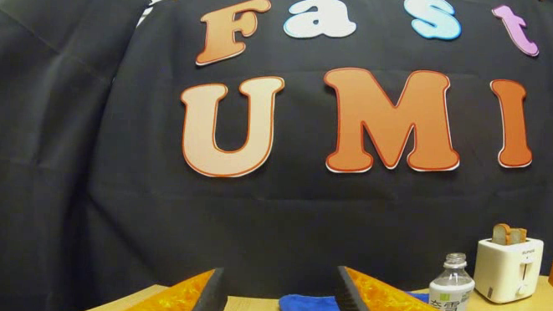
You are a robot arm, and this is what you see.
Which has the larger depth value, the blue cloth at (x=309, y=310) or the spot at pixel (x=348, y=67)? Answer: spot at pixel (x=348, y=67)
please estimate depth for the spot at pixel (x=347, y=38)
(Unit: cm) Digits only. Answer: 74.2
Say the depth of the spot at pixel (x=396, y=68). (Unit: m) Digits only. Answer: 0.683
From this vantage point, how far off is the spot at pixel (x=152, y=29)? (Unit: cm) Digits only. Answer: 94.0
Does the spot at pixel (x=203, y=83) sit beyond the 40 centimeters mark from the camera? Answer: yes
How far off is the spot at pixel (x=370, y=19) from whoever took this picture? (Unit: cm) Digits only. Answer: 74.0
